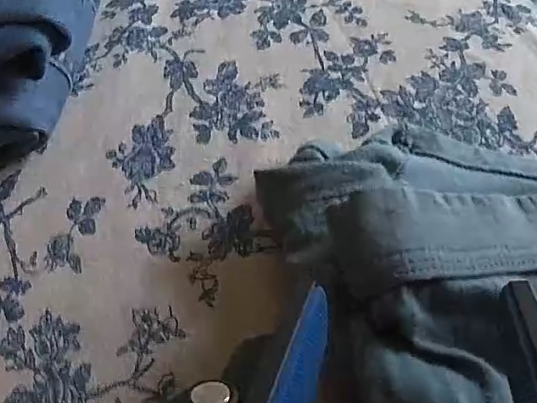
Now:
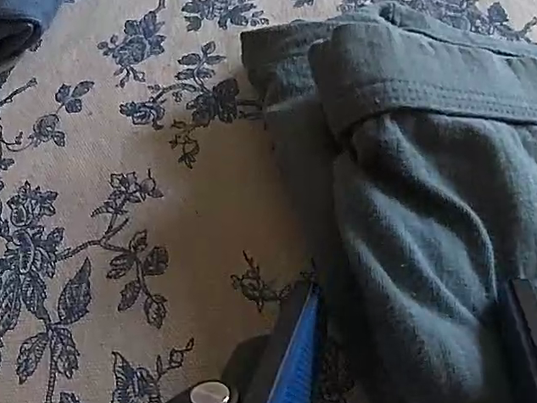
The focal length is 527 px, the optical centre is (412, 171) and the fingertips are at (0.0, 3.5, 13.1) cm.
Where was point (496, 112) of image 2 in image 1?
[508, 266]
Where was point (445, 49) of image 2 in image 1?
[459, 201]
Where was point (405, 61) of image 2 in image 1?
[422, 225]
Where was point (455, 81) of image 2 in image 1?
[469, 238]
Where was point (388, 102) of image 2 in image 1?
[405, 276]
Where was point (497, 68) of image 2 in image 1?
[509, 211]
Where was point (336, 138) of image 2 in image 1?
[355, 302]
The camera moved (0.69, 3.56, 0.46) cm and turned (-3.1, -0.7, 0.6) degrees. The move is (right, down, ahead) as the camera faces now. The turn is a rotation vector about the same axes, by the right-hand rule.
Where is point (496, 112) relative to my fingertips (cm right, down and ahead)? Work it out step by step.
Match in image 1: (508, 266)
Lens distortion: small
With the camera's turn undone = (508, 266) rotated by (3.1, 0.7, -0.6) degrees = (515, 236)
Shift in y = 236 − 112 = 124 px
Pixels from centre = 236 − 171 = 65 px
Depth = (focal length × move down − pixels from centre × move ahead) / shift = (527 × 3.56 − 65 × 0.46) / 124 = (1876.12 − 29.9) / 124 = 1846.22 / 124 = 14.9 cm
Right of the camera = (x − centre x) × depth / focal length = (496 − 412) × 14.9 / 527 = 2.4 cm
Down from the camera = (y − centre y) × depth / focal length = (112 − 171) × 14.9 / 527 = -1.7 cm
Offset = (right, down, depth) − fingertips = (2.4, -1.7, 14.9) − (0.0, 3.5, 13.1) = (2.4, -5.2, 1.8) cm
Between the fingers? no
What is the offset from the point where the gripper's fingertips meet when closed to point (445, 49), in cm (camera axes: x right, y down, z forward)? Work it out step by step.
Match in image 1: (459, 201)
Lens distortion: small
With the camera's turn undone = (459, 201) rotated by (3.1, 0.7, -0.6) degrees = (466, 172)
Shift in y = 172 − 49 = 123 px
Pixels from centre = 172 − 171 = 1 px
Depth = (focal length × move down − pixels from centre × move ahead) / shift = (527 × 3.56 − 1 × 0.46) / 123 = (1876.12 − 0.46) / 123 = 1875.66 / 123 = 15.2 cm
Right of the camera = (x − centre x) × depth / focal length = (445 − 412) × 15.2 / 527 = 1.0 cm
Down from the camera = (y − centre y) × depth / focal length = (49 − 171) × 15.2 / 527 = -3.5 cm
Offset = (right, down, depth) − fingertips = (1.0, -3.5, 15.2) − (0.0, 3.5, 13.1) = (1.0, -7.0, 2.1) cm
Between the fingers? no
